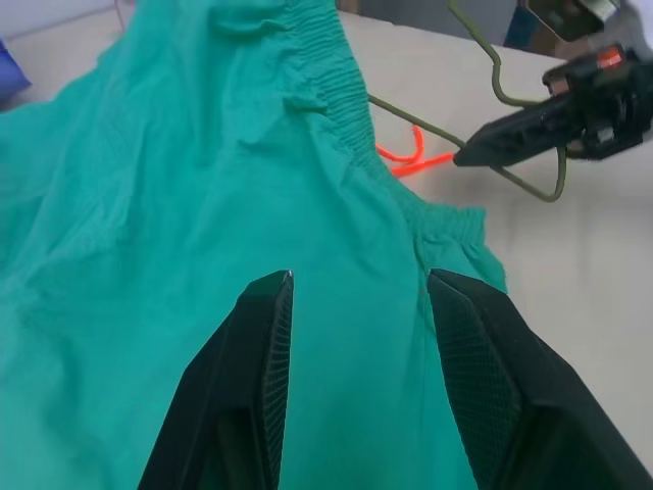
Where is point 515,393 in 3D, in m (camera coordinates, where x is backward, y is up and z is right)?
(-0.060, -0.022, 0.029)

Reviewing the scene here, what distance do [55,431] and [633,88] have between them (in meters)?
0.33

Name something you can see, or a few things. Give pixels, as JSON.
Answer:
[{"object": "thin grey-green wire hanger", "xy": [532, 184]}]

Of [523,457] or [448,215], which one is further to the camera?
[448,215]

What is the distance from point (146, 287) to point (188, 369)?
0.18 m

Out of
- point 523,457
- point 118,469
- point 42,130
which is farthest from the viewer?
point 42,130

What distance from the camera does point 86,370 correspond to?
21.1cm

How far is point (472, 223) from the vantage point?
23.8 centimetres

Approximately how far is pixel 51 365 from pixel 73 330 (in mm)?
20

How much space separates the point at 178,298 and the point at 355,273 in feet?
0.34

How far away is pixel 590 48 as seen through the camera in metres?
0.23

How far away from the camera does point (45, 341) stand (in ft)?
0.70

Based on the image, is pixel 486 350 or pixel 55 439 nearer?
pixel 486 350

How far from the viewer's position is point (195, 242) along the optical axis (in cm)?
23.4

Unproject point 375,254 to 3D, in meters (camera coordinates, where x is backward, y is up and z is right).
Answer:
(-0.242, -0.005, 0.030)

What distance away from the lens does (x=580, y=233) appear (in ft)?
0.95

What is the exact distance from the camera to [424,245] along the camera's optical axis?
9.55 inches

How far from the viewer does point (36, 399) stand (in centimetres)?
19.7
